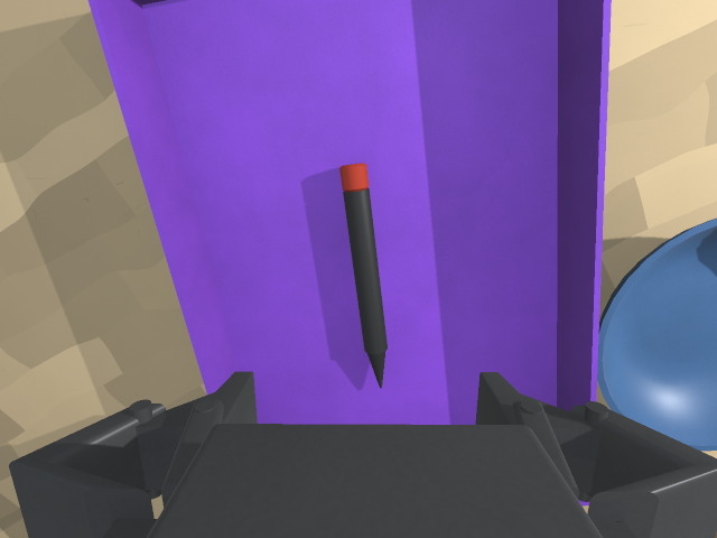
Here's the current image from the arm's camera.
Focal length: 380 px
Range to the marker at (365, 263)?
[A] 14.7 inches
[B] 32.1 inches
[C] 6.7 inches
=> [C] 6.7 inches
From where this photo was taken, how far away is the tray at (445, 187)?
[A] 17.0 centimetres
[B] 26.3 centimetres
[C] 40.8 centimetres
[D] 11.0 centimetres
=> [A] 17.0 centimetres
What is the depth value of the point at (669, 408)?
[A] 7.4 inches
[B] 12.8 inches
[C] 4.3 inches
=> [A] 7.4 inches
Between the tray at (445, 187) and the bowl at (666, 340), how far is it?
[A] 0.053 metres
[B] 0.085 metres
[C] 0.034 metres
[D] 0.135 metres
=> [D] 0.135 metres
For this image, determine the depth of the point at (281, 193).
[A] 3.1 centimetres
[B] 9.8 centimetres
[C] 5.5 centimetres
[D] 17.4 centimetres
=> [D] 17.4 centimetres
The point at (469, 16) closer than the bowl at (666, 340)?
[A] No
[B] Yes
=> [B] Yes
